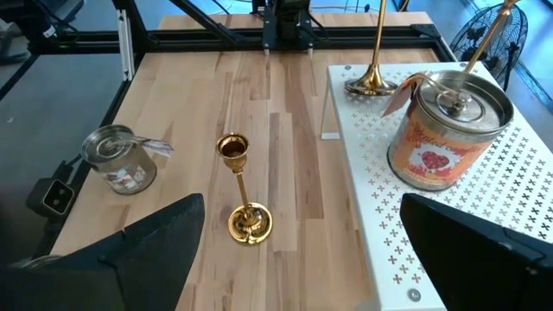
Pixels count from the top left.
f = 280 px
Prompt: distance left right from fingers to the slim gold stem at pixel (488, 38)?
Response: Right: 20.7 centimeters.

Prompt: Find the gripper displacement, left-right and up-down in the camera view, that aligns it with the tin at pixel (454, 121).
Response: Right: 12.8 centimeters, then up: 0.3 centimeters.

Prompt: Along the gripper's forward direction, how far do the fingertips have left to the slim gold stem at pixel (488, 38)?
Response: Approximately 22.1 centimeters.

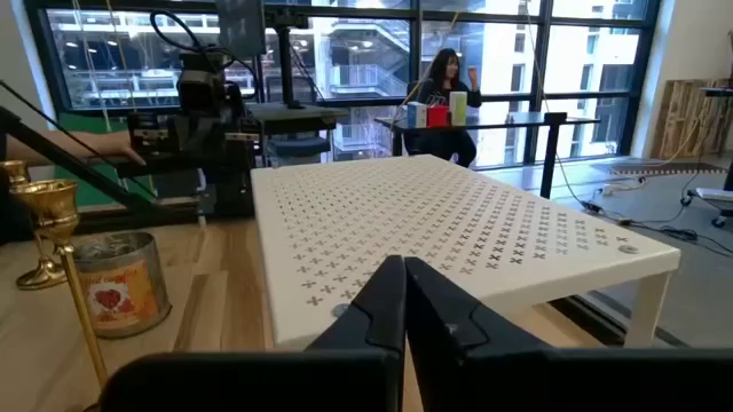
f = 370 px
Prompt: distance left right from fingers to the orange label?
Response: Left: 26.6 centimeters.

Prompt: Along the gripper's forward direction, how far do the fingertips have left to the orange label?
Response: Approximately 21.7 centimeters.

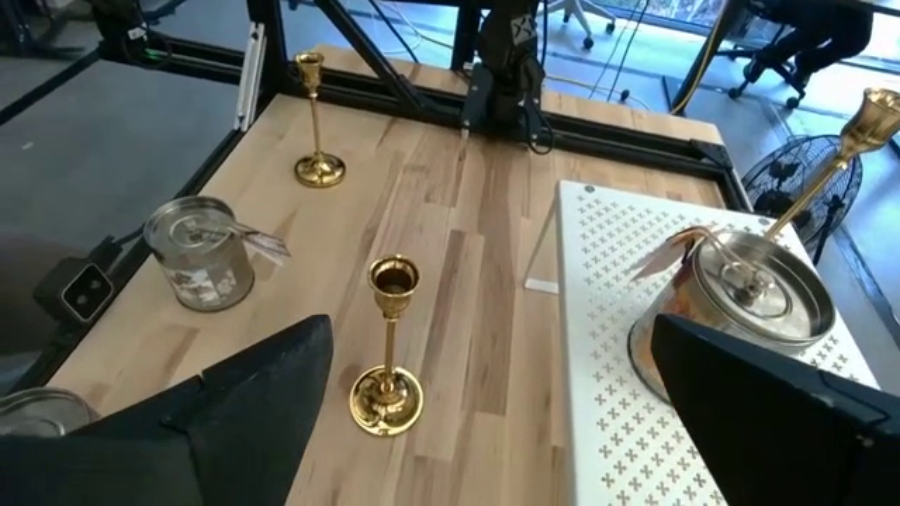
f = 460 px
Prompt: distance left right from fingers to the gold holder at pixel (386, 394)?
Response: Left: 7.8 centimeters.

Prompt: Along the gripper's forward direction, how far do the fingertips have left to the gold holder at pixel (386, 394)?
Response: Approximately 24.8 centimeters.

